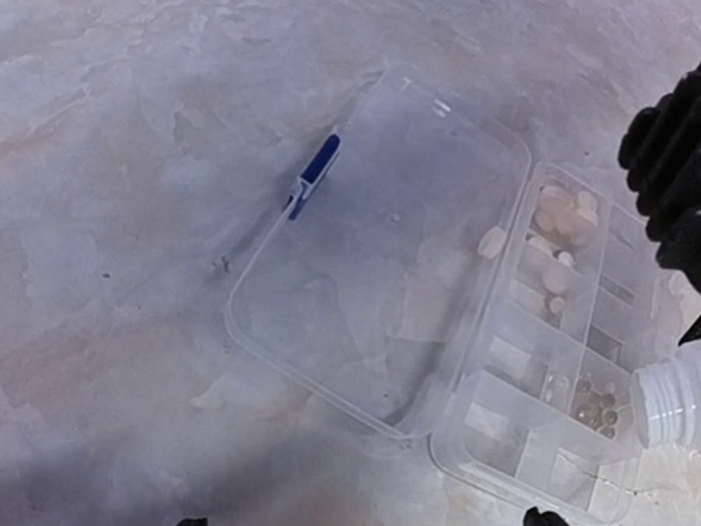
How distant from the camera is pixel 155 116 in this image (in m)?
0.186

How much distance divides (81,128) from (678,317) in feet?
0.809

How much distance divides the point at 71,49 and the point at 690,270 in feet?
0.725

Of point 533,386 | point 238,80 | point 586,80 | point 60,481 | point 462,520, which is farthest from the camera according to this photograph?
point 586,80

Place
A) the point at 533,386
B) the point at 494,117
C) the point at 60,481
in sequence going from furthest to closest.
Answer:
the point at 494,117 → the point at 533,386 → the point at 60,481

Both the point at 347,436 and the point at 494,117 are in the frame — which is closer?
the point at 347,436

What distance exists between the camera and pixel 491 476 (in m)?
0.156

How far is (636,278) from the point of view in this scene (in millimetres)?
209

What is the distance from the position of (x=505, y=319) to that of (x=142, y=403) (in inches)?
4.69

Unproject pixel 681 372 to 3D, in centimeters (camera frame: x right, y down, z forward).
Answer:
(9.4, 3.1, 13.5)

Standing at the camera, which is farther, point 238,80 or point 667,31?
point 667,31

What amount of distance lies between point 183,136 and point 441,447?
0.134m

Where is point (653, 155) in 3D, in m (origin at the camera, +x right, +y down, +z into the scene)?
(0.042, -0.015, 0.069)

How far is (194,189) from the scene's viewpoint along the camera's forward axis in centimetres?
17.6

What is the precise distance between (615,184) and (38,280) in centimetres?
23.6

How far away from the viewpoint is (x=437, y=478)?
0.498 ft

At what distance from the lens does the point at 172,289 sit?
0.158m

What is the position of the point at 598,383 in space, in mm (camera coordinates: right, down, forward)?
(89, 43, 181)

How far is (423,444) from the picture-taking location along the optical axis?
156mm

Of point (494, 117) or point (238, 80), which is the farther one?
point (494, 117)

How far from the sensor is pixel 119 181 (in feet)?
0.558

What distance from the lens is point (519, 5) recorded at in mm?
286

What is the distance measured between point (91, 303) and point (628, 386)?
0.185 meters
